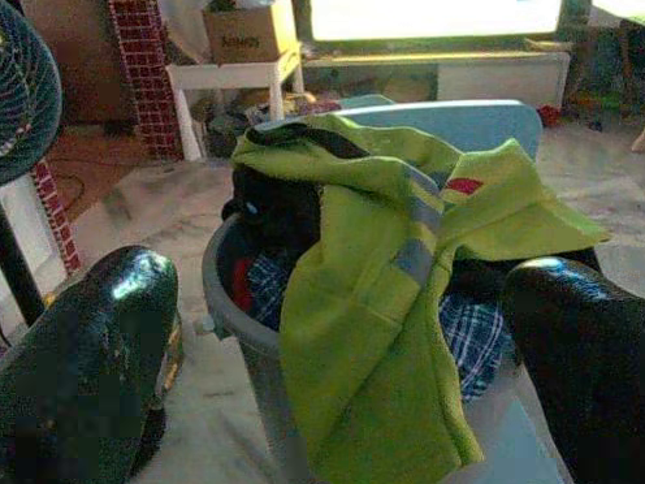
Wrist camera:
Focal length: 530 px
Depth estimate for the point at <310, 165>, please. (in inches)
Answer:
17.3 in.
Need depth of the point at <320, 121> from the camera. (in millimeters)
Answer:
495 mm.
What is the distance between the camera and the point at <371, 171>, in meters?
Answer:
0.384 m.
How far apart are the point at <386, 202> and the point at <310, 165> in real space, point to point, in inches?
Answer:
3.7 in.
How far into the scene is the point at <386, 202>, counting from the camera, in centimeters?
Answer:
37.2 cm.
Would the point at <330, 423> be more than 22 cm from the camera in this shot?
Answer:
Yes.
